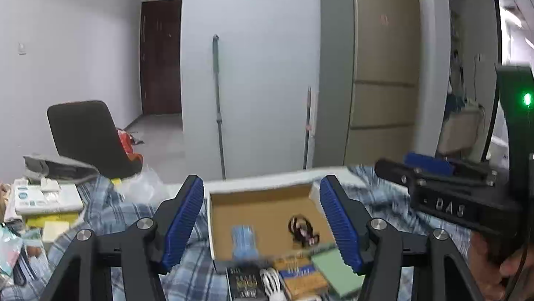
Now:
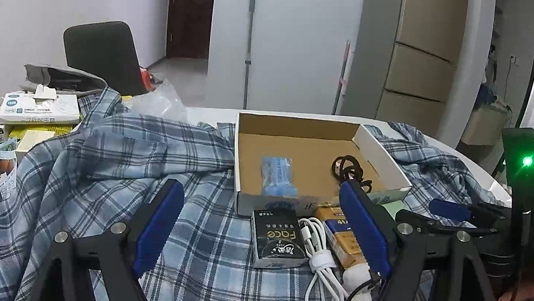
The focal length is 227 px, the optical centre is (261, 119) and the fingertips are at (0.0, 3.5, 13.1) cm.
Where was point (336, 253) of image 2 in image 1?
[286, 292]
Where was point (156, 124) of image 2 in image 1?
[147, 211]
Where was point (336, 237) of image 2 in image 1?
[285, 283]
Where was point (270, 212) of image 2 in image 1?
[238, 269]
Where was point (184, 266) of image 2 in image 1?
out of view
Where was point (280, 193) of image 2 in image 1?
[244, 256]
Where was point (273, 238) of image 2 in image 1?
[241, 287]
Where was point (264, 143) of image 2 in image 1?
[232, 214]
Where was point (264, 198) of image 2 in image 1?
[233, 261]
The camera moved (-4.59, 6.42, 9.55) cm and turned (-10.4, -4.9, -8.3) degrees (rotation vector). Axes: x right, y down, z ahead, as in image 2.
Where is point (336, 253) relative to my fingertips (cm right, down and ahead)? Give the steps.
In image 1: (286, 292)
Lens distortion: too large to triangulate
Estimated depth ≈ 17.9 cm
Right of the camera ≈ 7.0 cm
Down from the camera ≈ 12.6 cm
Offset = (right, down, depth) − fingertips = (7.0, 12.6, 17.9) − (0.0, 3.5, 13.1) = (7.0, 9.1, 4.8) cm
If I closed now, would that point be between the fingertips? no
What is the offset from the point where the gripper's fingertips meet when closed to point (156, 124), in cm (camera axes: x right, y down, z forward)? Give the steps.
In image 1: (147, 211)
Lens distortion: too large to triangulate
Estimated depth ≈ 29.9 cm
Right of the camera ≈ -15.1 cm
Down from the camera ≈ 0.6 cm
Offset = (right, down, depth) − fingertips = (-15.1, 0.6, 29.9) − (0.0, 3.5, 13.1) = (-15.1, -2.9, 16.8) cm
If I closed now, would that point be between the fingertips? no
